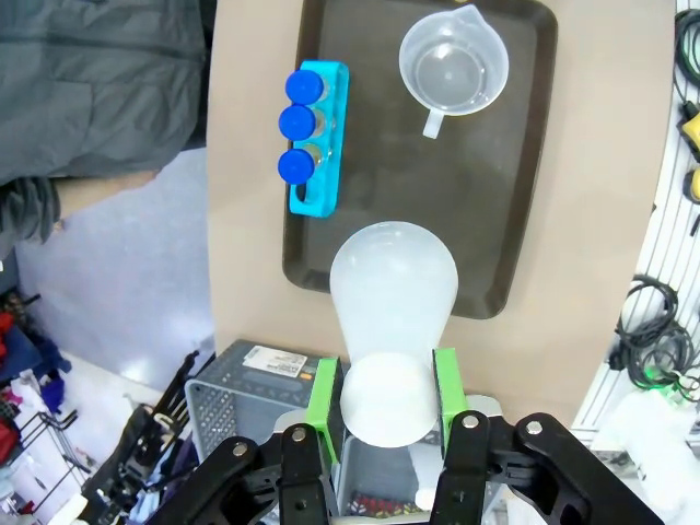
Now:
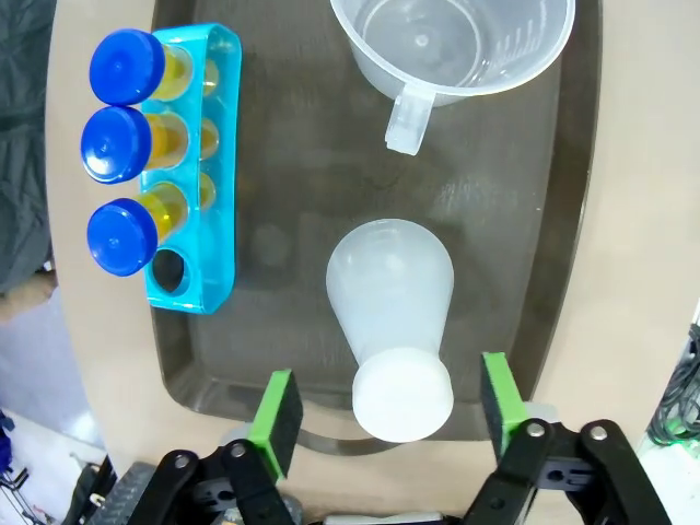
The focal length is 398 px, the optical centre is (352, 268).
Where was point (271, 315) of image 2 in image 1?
[355, 226]
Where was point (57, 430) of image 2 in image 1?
[114, 372]
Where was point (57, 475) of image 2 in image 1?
[107, 416]
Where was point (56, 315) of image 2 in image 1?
[130, 263]
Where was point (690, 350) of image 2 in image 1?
[664, 307]
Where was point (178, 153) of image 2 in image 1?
[319, 129]
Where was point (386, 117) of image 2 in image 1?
[426, 118]
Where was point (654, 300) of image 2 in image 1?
[601, 241]
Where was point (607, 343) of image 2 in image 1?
[566, 267]
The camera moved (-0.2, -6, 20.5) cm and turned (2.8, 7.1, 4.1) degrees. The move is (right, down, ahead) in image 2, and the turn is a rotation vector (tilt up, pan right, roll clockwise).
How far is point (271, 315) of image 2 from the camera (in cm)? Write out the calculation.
Same point in image 1: (355, 226)
Lens distortion: small
Corrected for the turn = (355, 226) rotated by (-2.8, -7.1, -4.1) degrees = (303, 247)
Shift in y = 247 - 315 = -68 px
Pixels from centre = 247 - 268 = -21 px
Depth = (focal length * move down - pixels from centre * move ahead) / shift = (398 * (-6) - (-21) * 20.5) / (-68) = (-2388 - (-430.5)) / (-68) = -1957.5 / (-68) = 28.8 cm
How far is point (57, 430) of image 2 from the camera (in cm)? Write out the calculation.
Same point in image 1: (114, 372)
Lens distortion: too large to triangulate
Depth ~ 163.9 cm
